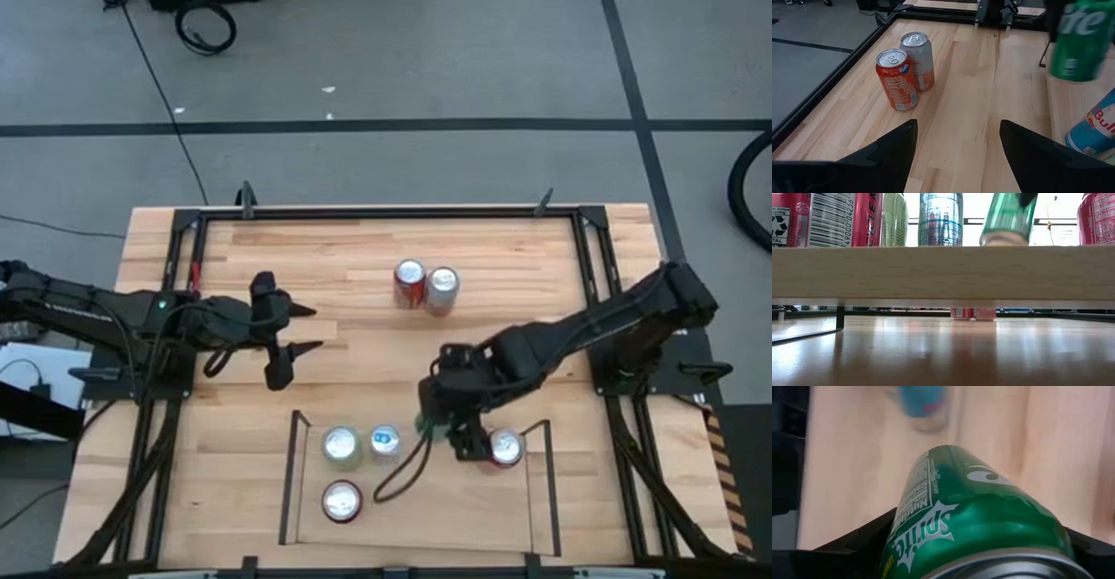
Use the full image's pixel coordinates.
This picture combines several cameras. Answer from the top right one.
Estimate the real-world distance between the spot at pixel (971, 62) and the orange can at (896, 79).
Roughly 0.247 metres
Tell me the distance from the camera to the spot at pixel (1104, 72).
Roughly 0.372 metres
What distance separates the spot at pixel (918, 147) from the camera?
Roughly 0.323 metres
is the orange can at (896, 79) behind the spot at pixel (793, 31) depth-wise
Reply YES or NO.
NO
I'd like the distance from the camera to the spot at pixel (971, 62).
Roughly 0.482 metres
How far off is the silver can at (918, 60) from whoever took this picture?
Roughly 0.349 metres
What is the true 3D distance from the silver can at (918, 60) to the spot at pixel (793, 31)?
Roughly 3.070 metres
